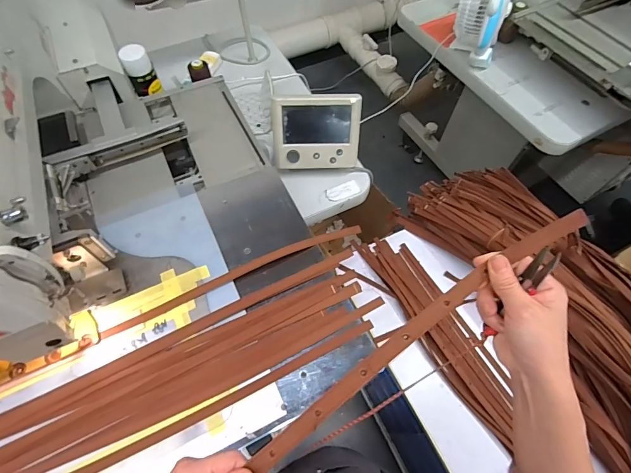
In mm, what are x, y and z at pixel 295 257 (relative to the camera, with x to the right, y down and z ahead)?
(-38, 39, 658)

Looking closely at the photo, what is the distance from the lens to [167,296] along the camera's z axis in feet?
1.997

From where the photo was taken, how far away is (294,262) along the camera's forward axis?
2.140 ft

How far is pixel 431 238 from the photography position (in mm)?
1049

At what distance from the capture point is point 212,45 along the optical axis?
1.140 metres

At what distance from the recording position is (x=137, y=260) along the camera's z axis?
63.4 cm

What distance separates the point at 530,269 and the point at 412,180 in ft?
5.733

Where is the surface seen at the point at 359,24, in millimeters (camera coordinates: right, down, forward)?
(261, -1250, 2093)

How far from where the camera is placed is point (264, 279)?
63.2 centimetres

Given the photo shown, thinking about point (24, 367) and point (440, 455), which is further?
point (440, 455)

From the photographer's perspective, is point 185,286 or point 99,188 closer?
point 185,286

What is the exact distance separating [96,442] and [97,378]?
0.291 ft

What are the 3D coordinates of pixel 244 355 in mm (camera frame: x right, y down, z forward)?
(-113, 189, 566)

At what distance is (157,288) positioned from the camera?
2.010ft

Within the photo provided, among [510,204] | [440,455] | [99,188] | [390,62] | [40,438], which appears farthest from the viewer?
[390,62]

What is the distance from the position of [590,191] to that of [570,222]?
66.39 inches

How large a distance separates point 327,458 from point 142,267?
437mm

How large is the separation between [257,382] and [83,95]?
2.417 ft

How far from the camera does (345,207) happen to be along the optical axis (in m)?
0.873

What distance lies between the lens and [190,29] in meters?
1.395

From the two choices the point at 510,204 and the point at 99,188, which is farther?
the point at 510,204

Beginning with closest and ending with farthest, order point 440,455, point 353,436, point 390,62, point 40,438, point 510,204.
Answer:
point 40,438 < point 440,455 < point 510,204 < point 353,436 < point 390,62

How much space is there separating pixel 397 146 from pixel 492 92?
2.896ft
